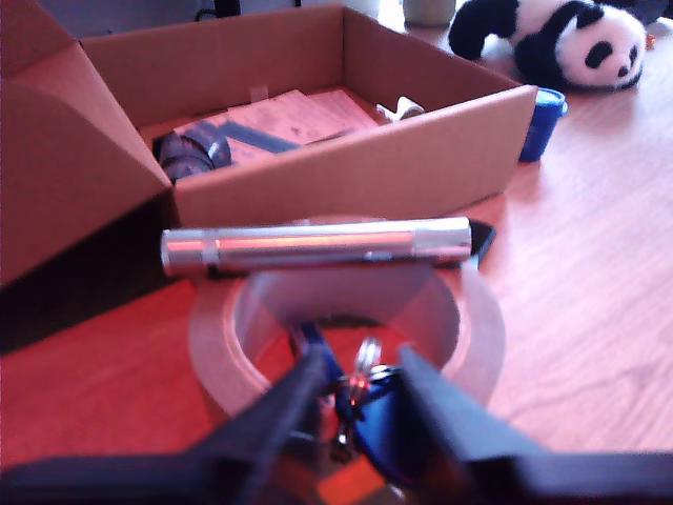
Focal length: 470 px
### Where along the depth axis is the keys near 362,402, counting from the camera?
Close to 122 mm.

### Nearer to camera: the spot at 442,133, or the spot at 547,377?
the spot at 547,377

### Checking: how far is the brown tape roll near 346,316 from my camera right now?
The depth is 218 mm.

